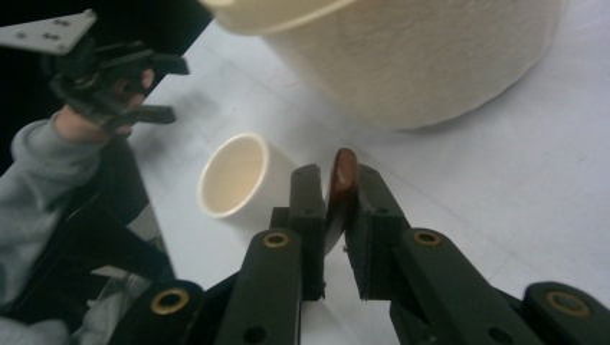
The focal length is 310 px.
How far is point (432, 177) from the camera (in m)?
0.202
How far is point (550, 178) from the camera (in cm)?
16.5
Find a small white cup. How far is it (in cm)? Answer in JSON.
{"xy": [245, 180], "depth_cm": 24.7}
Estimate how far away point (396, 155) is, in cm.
22.4
